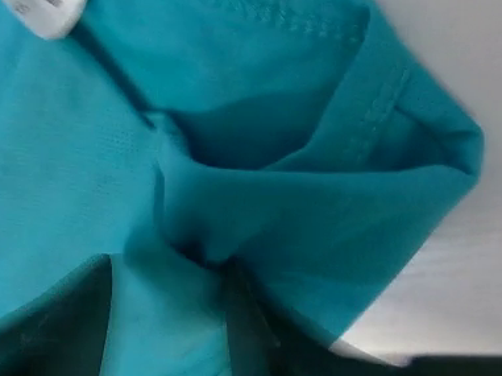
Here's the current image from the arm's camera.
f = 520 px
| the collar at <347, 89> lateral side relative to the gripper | Right. |
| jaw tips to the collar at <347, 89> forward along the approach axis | 1.7 centimetres. |
